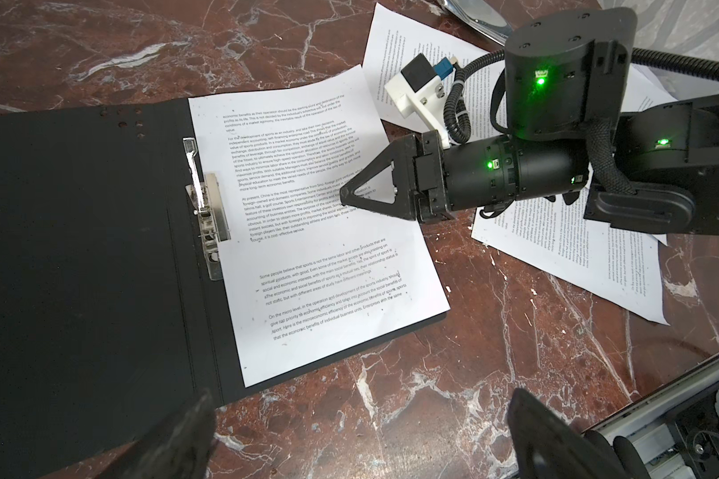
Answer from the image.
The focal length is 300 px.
the black folder at (x=51, y=248) side relative to gripper (left/right): left
the black folder at (x=51, y=248) depth along approach from the fingertips: 175 mm
